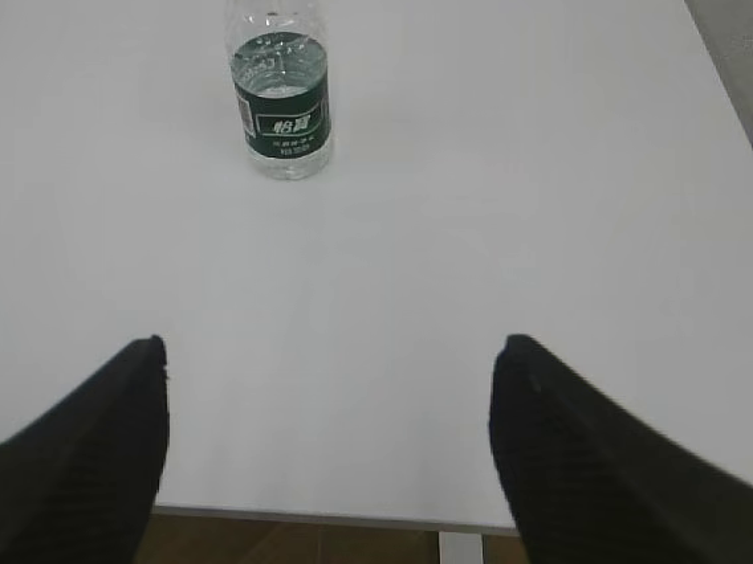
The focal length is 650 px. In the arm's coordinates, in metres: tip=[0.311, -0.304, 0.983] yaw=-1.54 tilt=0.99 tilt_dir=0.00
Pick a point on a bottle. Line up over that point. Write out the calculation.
Bottle: pixel (279, 61)
Where the gripper would land: (299, 531)
Error right in the image ≈ -0.015 m
Error up in the image ≈ 0.232 m
Image right, in the arm's axes = (cos(yaw), sin(yaw)) = (cos(-1.54), sin(-1.54)) = (0.031, -1.000)
Image up, in the arm's axes = (-sin(yaw), cos(yaw)) = (1.000, 0.031)
Move = error right × image right + error up × image up = -0.015 × (0.031, -1.000) + 0.232 × (1.000, 0.031) = (0.232, 0.022) m
Goal = tip + move = (0.311, -0.304) + (0.232, 0.022) = (0.543, -0.282) m
Distance to move = √(0.232² + 0.022²) = 0.233 m
Lined up before moving (within 0.02 m)? 0.233 ≥ 0.02, so no
